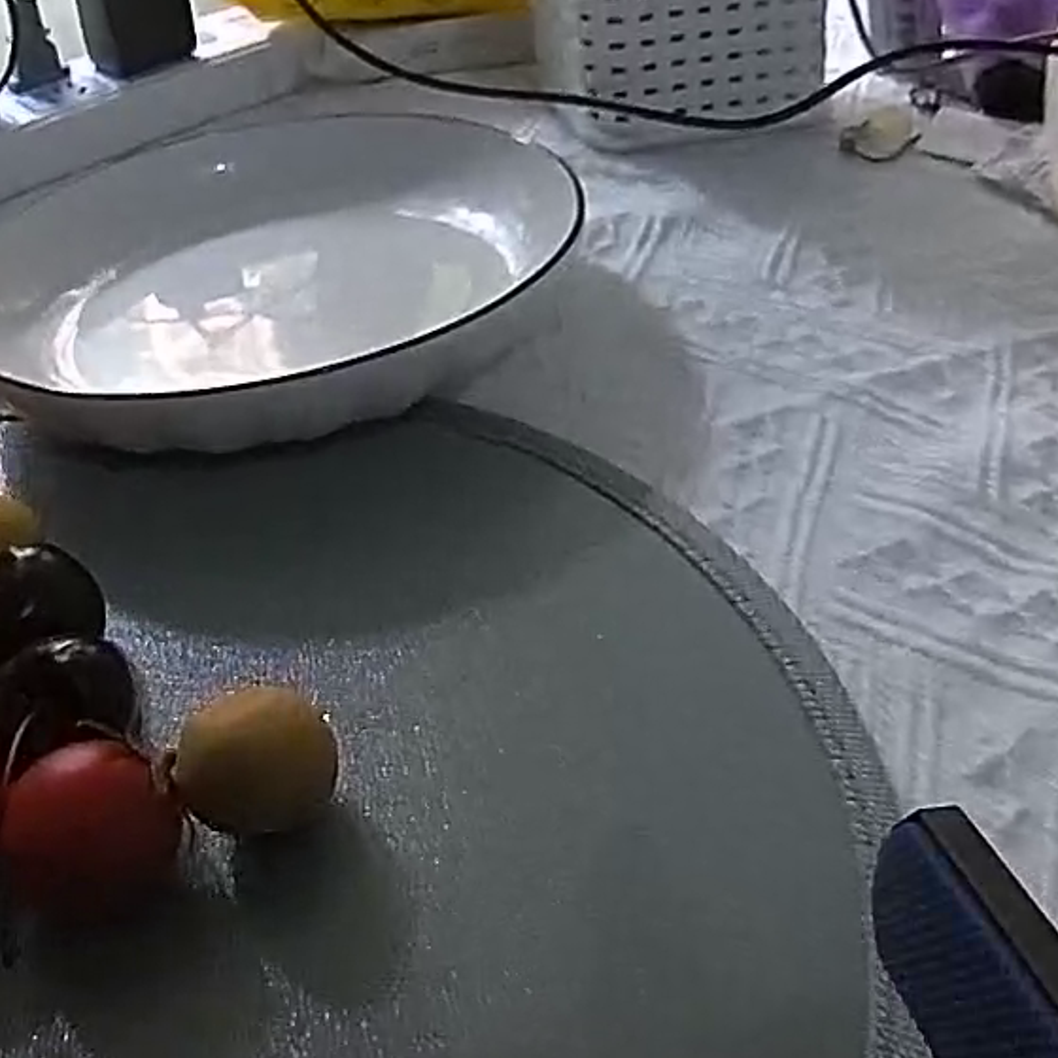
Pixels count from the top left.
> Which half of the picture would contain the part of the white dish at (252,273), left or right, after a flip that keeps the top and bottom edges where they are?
right
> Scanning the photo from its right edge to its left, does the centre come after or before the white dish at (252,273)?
before
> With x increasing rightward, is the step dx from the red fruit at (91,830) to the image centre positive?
yes
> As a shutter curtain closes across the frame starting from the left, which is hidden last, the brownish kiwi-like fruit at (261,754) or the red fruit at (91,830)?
the brownish kiwi-like fruit
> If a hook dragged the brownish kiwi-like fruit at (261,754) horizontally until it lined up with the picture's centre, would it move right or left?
right
